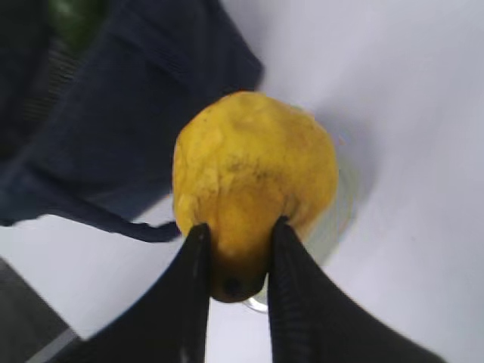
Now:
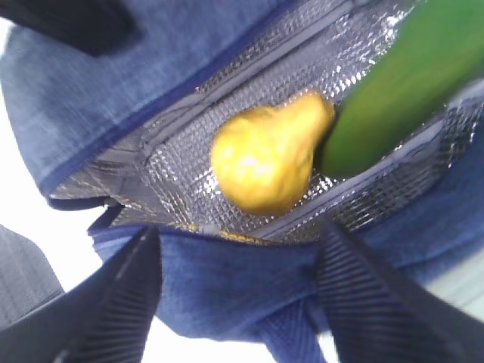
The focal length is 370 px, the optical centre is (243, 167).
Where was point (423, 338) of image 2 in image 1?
on the gripper
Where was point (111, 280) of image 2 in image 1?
on the gripper
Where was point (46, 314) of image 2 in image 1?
on the gripper
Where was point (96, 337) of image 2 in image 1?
on the gripper
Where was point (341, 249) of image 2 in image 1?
on the gripper
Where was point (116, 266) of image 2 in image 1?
on the gripper
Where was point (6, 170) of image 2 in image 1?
out of view
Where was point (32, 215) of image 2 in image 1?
out of view
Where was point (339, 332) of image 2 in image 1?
on the gripper
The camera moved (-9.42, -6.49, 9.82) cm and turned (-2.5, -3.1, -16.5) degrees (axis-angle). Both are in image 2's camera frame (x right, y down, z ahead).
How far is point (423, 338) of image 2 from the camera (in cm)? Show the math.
In image 1: it moves with the camera, so can't triangulate
Estimated depth ≈ 6.4 cm
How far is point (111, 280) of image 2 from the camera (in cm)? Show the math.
In image 1: it moves with the camera, so can't triangulate
Estimated depth ≈ 8.2 cm
